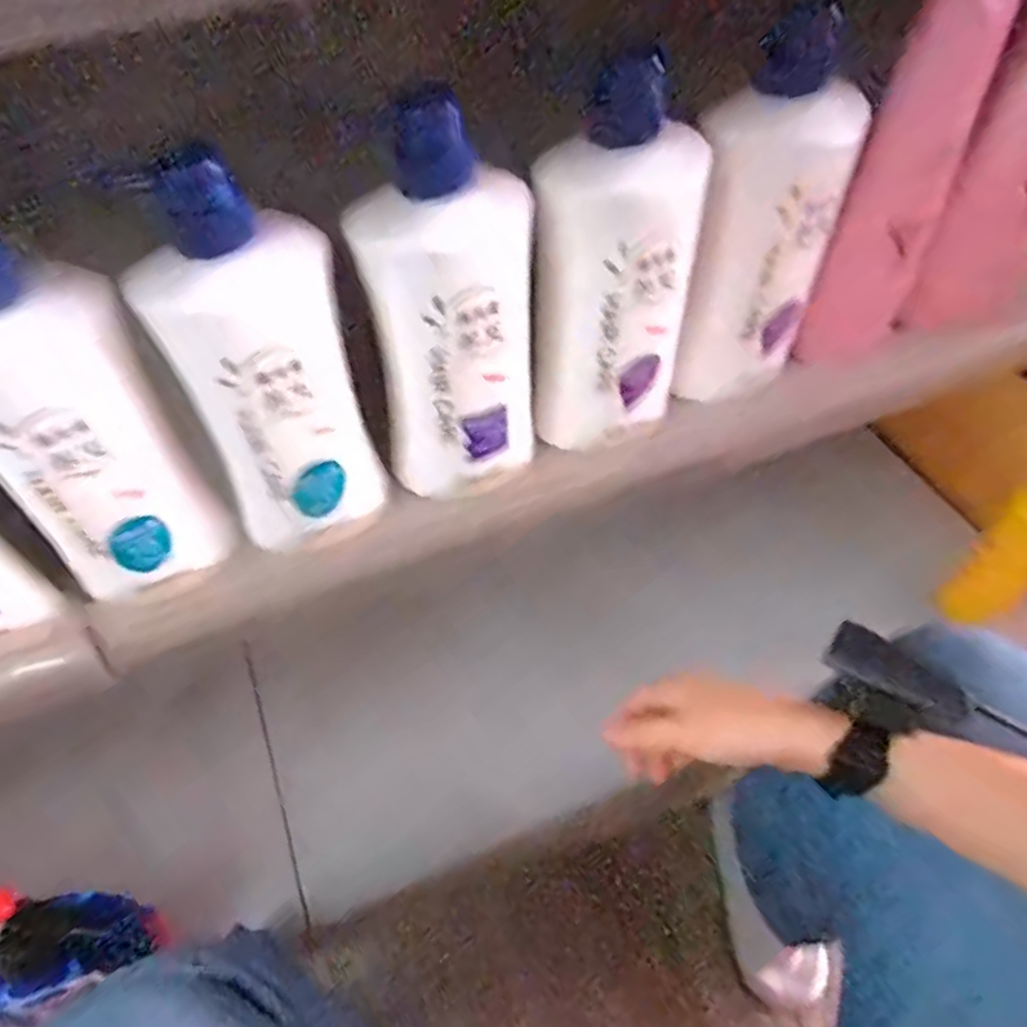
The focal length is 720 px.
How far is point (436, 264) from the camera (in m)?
0.35
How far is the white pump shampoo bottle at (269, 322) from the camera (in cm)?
36.4
